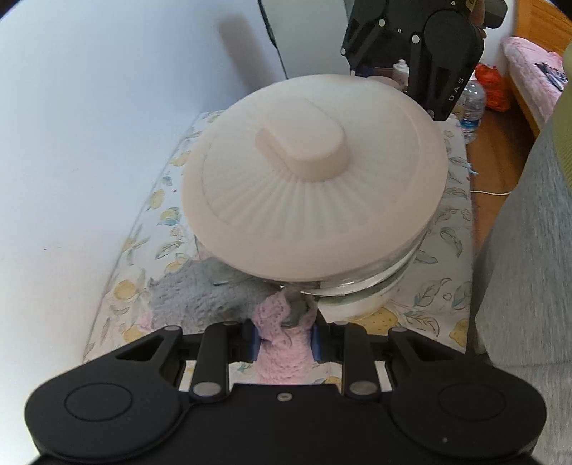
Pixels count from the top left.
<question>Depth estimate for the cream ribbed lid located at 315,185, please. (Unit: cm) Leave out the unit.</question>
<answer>11.1</answer>
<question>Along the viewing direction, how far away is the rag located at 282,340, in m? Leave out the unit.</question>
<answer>0.107</answer>
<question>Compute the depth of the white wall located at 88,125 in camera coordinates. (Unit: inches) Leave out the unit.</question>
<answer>10.8</answer>
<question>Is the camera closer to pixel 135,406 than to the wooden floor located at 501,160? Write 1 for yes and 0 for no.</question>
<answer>1</answer>
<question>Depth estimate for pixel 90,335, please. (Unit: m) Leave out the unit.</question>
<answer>0.294</answer>
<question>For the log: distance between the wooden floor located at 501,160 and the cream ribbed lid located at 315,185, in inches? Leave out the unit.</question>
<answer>60.5</answer>
